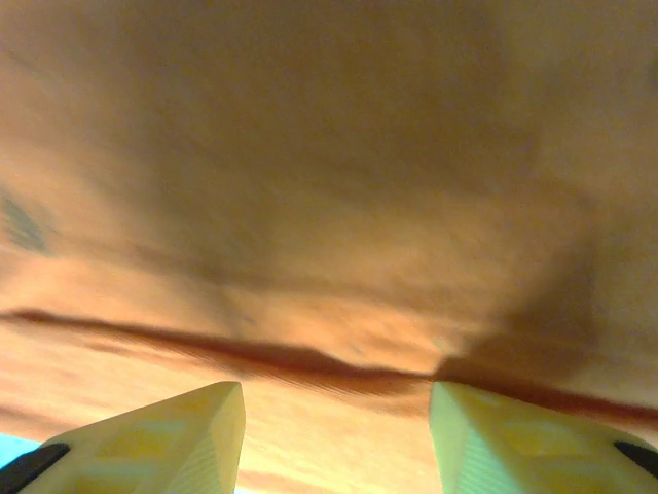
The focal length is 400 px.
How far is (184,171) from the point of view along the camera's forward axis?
0.07 metres

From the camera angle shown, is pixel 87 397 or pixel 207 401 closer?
pixel 207 401

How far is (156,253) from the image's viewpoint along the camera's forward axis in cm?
8.7

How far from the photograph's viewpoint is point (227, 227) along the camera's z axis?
76 mm

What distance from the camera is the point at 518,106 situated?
5.0 centimetres

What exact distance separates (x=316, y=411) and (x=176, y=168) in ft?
0.26

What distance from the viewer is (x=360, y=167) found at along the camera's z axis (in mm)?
61

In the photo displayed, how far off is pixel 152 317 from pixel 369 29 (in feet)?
0.28

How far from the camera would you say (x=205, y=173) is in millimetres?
69

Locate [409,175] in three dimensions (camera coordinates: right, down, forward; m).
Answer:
(0.012, -0.011, 0.060)

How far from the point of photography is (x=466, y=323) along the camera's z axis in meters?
0.08

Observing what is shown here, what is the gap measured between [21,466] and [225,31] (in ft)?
0.23

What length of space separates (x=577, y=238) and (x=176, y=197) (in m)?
0.07

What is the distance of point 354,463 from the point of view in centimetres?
13.3

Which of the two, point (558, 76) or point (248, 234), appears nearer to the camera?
point (558, 76)

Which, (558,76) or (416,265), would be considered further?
(416,265)

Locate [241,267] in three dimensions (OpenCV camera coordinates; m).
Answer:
(-0.018, 0.003, 0.083)

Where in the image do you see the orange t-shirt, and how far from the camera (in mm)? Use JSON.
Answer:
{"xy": [329, 154], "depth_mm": 61}
